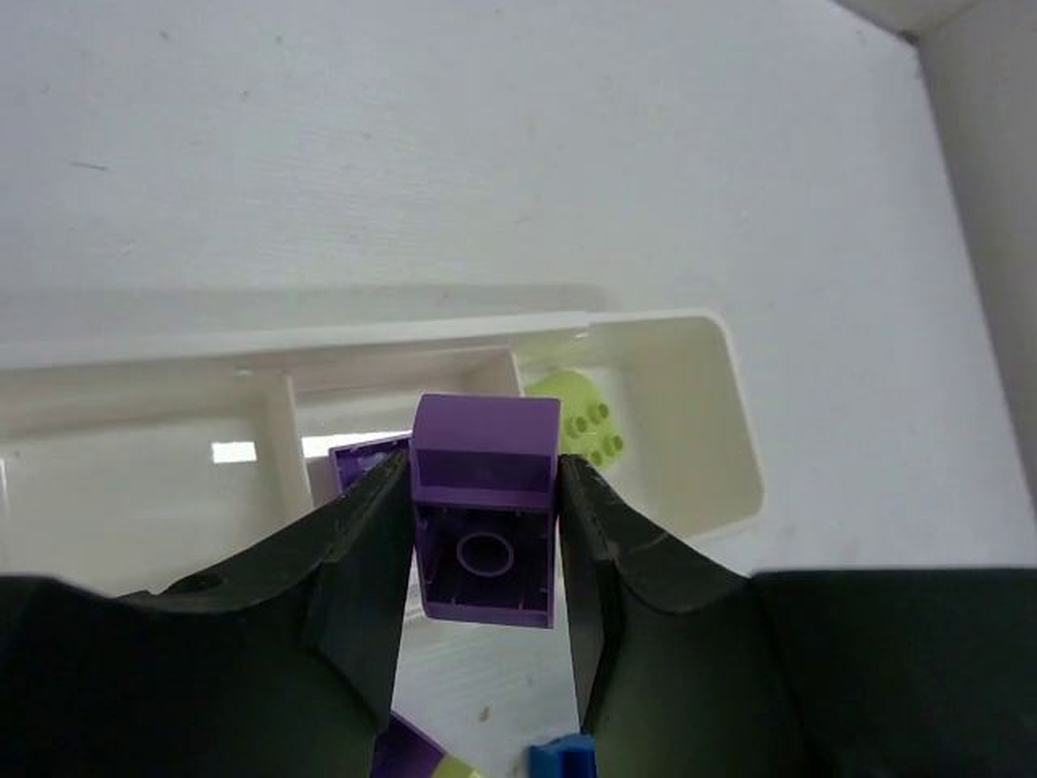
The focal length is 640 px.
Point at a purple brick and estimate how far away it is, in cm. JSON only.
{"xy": [483, 511], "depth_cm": 14.5}
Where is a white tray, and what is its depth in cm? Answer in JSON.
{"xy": [713, 423], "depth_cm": 29.7}
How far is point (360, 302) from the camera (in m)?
0.264
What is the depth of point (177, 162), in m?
0.236
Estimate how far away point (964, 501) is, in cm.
50.1
